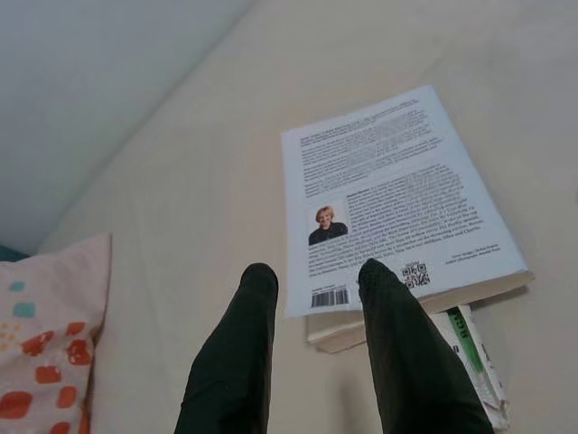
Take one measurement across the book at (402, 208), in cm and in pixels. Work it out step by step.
Real size ~ 14.2 cm
Edge pixels: (288, 249), (481, 181)
Size in the image = sqrt((481 - 288)**2 + (249 - 181)**2) = 205 px
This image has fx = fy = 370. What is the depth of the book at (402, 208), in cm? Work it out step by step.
Distance from the camera = focal length * real size / size in the image = 370 * 14.2 / 205 = 25.6 cm
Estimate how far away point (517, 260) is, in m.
0.198
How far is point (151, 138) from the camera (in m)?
0.776
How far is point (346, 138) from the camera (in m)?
0.330
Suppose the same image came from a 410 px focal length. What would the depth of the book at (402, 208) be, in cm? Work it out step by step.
Distance from the camera = focal length * real size / size in the image = 410 * 14.2 / 205 = 28.4 cm
